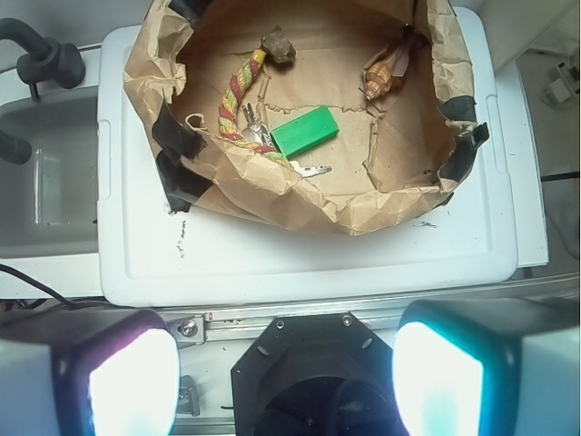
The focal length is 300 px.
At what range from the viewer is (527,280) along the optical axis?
28.3cm

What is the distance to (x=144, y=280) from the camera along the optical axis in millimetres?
284

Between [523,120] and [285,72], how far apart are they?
10.16 inches

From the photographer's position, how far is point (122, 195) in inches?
11.43

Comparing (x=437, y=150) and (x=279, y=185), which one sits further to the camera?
(x=437, y=150)

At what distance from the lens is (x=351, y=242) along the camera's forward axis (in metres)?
0.285

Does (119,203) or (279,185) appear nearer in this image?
(279,185)

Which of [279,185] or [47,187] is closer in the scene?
[279,185]

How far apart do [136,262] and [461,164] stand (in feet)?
0.920

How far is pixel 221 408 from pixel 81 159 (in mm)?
284

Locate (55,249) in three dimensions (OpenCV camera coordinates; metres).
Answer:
(-0.223, 0.027, 0.291)

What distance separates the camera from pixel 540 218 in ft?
0.942

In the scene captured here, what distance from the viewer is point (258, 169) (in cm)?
18.0

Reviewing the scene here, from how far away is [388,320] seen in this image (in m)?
0.281

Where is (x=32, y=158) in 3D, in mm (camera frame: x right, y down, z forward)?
(-260, -68, 300)

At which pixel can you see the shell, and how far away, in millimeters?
[385, 75], 269 millimeters

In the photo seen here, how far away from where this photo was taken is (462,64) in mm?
190

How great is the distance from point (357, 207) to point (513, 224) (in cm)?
21.0
